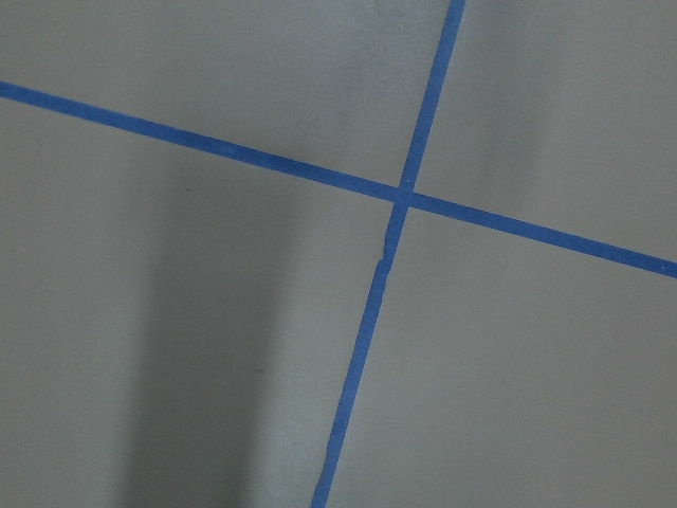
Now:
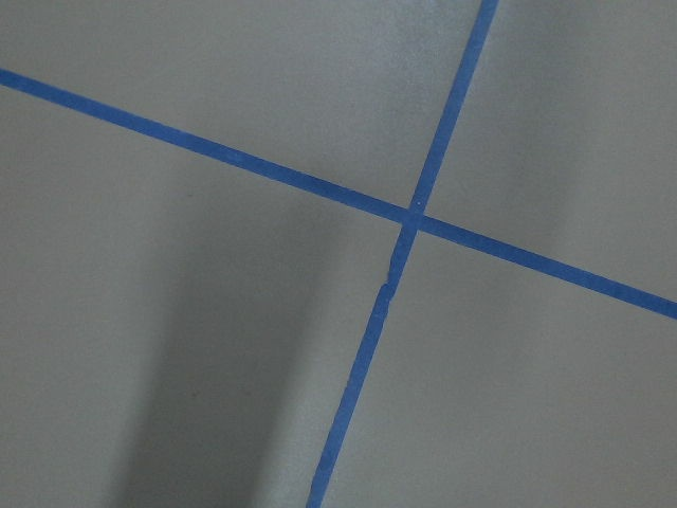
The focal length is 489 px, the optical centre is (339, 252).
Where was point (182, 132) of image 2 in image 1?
[175, 129]
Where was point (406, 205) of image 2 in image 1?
[396, 184]
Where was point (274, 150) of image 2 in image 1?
[266, 140]
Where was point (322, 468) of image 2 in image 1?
[334, 433]
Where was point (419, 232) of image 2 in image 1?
[410, 208]
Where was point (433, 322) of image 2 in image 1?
[428, 292]
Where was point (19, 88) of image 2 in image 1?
[11, 97]
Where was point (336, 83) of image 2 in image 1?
[321, 69]
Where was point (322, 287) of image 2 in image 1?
[322, 267]
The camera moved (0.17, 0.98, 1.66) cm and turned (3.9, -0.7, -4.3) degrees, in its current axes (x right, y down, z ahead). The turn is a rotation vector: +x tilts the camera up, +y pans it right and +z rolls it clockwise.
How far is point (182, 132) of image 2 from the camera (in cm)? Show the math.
Same point in image 1: (175, 129)
Lens distortion: small
Corrected for the turn = (175, 129) rotated by (-3.9, 0.7, 4.3) degrees = (192, 153)
Shift in y = 153 - 132 = 21 px
Pixels from centre = 153 - 252 = -99 px
Depth = (focal length * move down - pixels from centre * move ahead) / shift = (489 * 0.98 - (-99) * 1.66) / 21 = (479.22 - (-164.34)) / 21 = 643.56 / 21 = 30.6 cm
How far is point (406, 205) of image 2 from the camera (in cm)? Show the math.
Same point in image 1: (396, 184)
Lens distortion: small
Corrected for the turn = (396, 184) rotated by (-3.9, 0.7, 4.3) degrees = (405, 222)
Shift in y = 222 - 205 = 17 px
Pixels from centre = 222 - 252 = -30 px
Depth = (focal length * move down - pixels from centre * move ahead) / shift = (489 * 0.98 - (-30) * 1.66) / 17 = (479.22 - (-49.8)) / 17 = 529.02 / 17 = 31.1 cm
